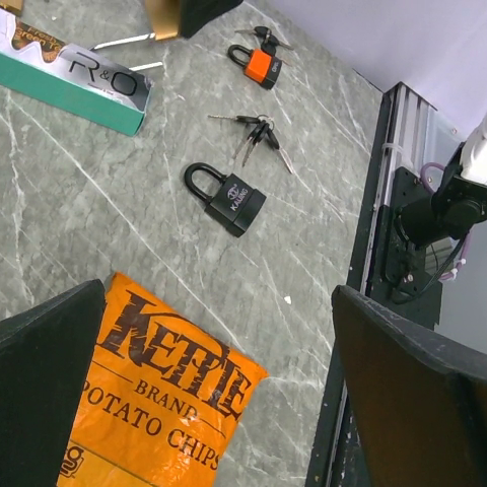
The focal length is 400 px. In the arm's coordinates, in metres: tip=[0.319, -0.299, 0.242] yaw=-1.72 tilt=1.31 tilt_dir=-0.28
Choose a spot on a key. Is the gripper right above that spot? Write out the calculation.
Key: pixel (271, 139)
Where the gripper would land: (116, 356)
Offset right in the image ≈ 0.155 m
Offset up in the image ≈ 0.271 m
Image right, in the arm's axes = (cos(yaw), sin(yaw)) = (cos(-1.72), sin(-1.72)) = (-0.149, -0.989)
Image up, in the arm's axes = (-sin(yaw), cos(yaw)) = (0.989, -0.149)
Move = offset right × image right + offset up × image up = 0.155 × (-0.149, -0.989) + 0.271 × (0.989, -0.149) = (0.245, -0.194) m
New position = tip + move = (0.319, -0.299) + (0.245, -0.194) = (0.564, -0.493) m
Length of the move = √(0.245² + (-0.194)²) = 0.313 m
Lined up (within 0.02 m)? 0.313 ≥ 0.02, so no
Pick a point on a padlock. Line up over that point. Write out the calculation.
Padlock: pixel (235, 205)
Where the gripper would land: (116, 356)
Offset right in the image ≈ 0.102 m
Offset up in the image ≈ 0.160 m
Image right, in the arm's axes = (cos(yaw), sin(yaw)) = (cos(-1.72), sin(-1.72)) = (-0.149, -0.989)
Image up, in the arm's axes = (-sin(yaw), cos(yaw)) = (0.989, -0.149)
Move = offset right × image right + offset up × image up = 0.102 × (-0.149, -0.989) + 0.160 × (0.989, -0.149) = (0.143, -0.125) m
New position = tip + move = (0.319, -0.299) + (0.143, -0.125) = (0.462, -0.424) m
Length of the move = √(0.143² + (-0.125)²) = 0.190 m
Already lined up (within 0.02 m)? 0.190 ≥ 0.02, so no
